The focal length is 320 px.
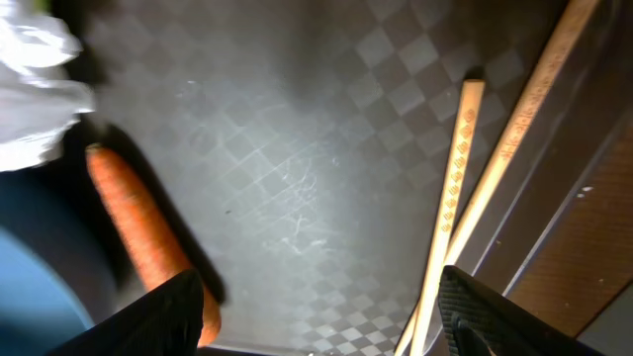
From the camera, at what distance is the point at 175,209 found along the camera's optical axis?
6.90 inches

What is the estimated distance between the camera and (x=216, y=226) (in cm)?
18.0

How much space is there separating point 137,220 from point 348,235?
108 mm

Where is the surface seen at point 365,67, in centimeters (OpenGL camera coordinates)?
(2.1, 4.5, -13.1)

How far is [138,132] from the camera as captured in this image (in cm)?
15.2

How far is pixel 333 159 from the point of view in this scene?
154 millimetres

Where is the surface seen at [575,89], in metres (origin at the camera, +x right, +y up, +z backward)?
(0.108, 0.036, -0.131)

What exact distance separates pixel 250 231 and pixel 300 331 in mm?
93

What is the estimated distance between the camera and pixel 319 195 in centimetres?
16.5

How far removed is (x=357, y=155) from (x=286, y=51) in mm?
56

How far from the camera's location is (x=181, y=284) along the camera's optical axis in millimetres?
83

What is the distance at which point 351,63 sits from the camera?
0.429ft

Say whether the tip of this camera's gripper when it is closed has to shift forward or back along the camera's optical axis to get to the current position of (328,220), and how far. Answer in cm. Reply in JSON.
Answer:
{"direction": "forward", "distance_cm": 7.8}

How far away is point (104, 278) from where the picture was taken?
6.68 inches

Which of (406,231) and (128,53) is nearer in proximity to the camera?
(128,53)

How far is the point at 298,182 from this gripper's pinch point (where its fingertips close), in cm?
7.5

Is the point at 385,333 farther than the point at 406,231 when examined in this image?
Yes

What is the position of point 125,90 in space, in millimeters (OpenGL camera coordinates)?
(-84, 38, -142)

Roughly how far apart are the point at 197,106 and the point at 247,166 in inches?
1.43

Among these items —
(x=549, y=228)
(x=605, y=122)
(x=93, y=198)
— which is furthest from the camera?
(x=93, y=198)

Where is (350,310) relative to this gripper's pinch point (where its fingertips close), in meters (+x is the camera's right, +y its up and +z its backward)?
(0.024, -0.052, -0.115)

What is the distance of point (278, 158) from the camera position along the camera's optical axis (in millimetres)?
156

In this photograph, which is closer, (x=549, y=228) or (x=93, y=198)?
(x=549, y=228)

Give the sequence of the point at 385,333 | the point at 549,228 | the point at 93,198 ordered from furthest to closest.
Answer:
1. the point at 385,333
2. the point at 93,198
3. the point at 549,228

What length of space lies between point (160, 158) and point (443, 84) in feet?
0.45

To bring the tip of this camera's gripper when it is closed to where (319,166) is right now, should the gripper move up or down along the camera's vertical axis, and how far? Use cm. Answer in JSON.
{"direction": "up", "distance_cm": 4.0}

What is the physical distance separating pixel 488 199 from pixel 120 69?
0.585ft
